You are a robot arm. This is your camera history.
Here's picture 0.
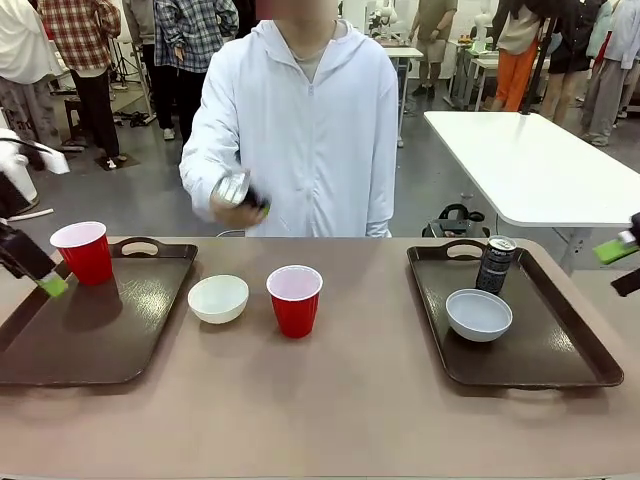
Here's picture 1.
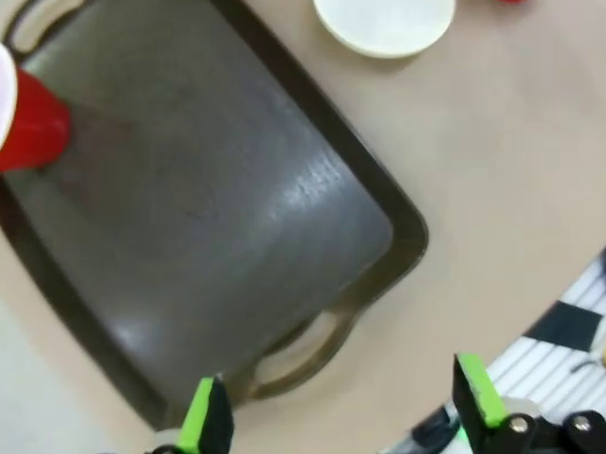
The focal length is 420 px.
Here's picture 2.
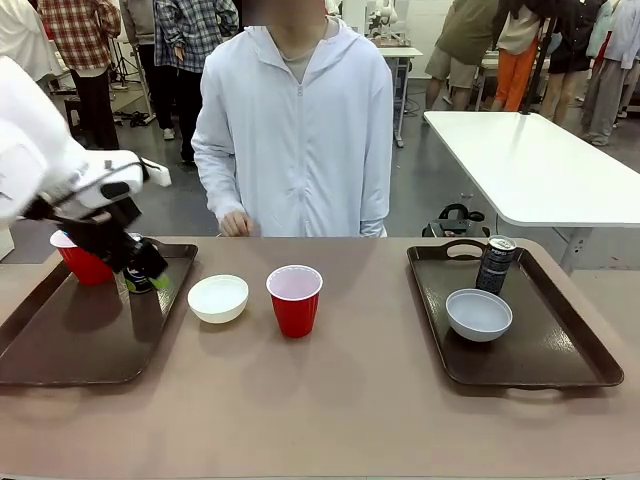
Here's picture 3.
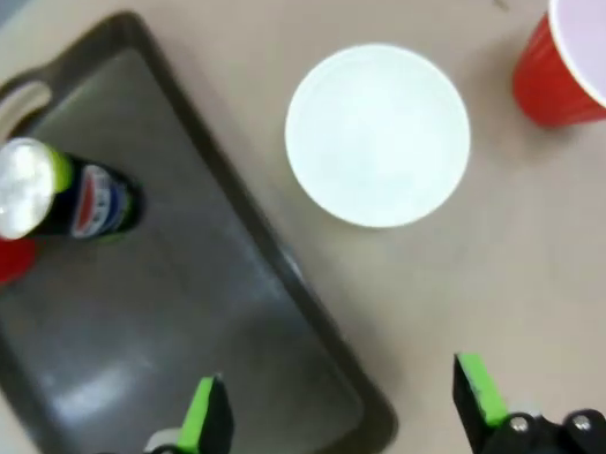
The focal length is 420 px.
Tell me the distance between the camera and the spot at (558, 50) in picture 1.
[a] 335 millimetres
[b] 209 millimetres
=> a
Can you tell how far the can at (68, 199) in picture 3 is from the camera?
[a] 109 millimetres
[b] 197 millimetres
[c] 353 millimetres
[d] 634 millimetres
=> b
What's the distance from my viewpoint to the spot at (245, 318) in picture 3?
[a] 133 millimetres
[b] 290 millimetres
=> b
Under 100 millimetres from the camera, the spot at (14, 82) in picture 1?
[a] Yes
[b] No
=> b
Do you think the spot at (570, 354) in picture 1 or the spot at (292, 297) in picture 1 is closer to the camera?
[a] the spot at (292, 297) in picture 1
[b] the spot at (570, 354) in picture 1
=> a
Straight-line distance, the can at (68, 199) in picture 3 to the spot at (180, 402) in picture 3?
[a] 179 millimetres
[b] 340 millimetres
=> a
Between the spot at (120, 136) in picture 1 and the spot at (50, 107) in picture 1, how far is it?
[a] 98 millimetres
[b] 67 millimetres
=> b
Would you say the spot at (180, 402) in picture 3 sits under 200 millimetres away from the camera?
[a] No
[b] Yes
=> a
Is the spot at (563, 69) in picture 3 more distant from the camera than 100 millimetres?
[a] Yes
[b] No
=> a
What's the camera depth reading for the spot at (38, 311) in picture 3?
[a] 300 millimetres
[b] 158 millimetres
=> a
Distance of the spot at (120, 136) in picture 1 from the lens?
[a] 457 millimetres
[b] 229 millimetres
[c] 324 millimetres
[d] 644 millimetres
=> c
